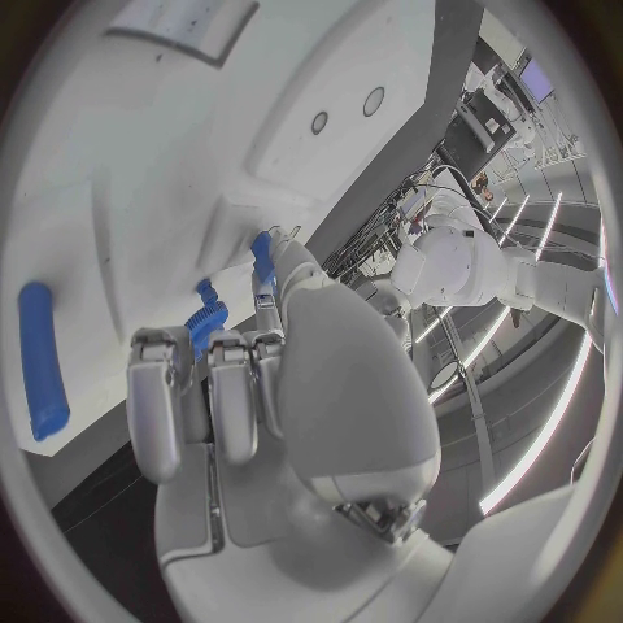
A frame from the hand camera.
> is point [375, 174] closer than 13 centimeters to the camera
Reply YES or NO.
NO
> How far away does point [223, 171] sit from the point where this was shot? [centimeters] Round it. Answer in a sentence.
Point [223, 171] is at a depth of 7 centimeters.
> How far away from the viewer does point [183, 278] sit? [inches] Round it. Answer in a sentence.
Point [183, 278] appears at a camera distance of 4 inches.
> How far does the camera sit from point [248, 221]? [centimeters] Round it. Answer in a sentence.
Point [248, 221] sits 11 centimeters from the camera.
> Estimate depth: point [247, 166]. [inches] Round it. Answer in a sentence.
The camera sees point [247, 166] at a depth of 3 inches.
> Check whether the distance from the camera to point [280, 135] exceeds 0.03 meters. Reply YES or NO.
YES
